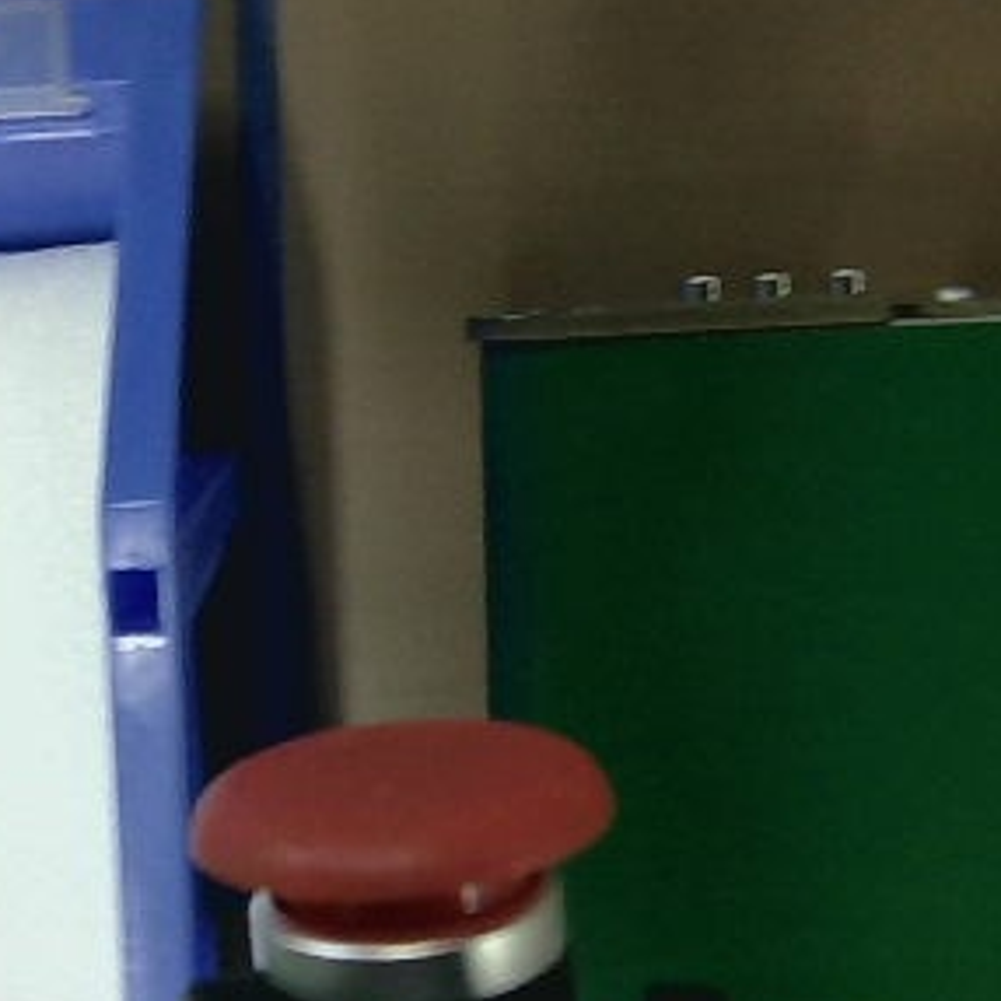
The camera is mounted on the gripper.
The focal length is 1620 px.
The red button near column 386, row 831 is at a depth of 15 centimeters.
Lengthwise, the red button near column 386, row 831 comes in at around 4 centimeters.
